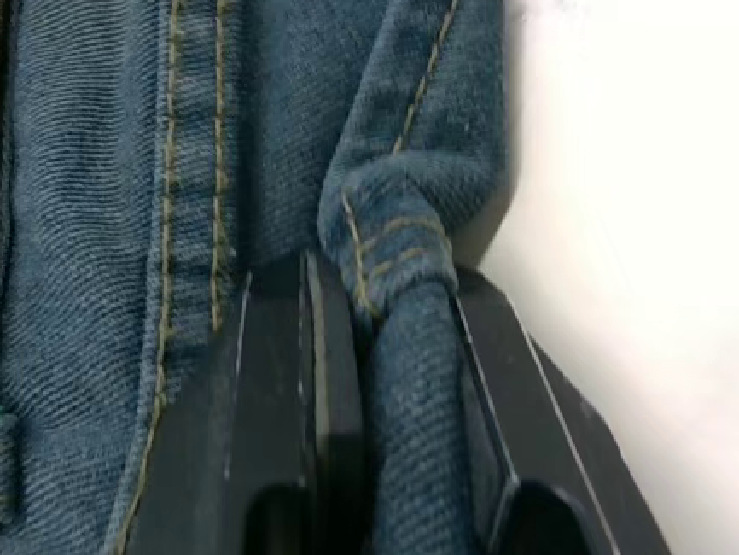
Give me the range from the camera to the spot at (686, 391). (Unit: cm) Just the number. 8.5
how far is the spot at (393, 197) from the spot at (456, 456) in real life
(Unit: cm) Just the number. 3.4
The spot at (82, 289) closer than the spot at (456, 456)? No
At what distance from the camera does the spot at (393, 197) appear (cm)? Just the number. 8.5
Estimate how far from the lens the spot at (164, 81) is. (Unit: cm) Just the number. 9.6
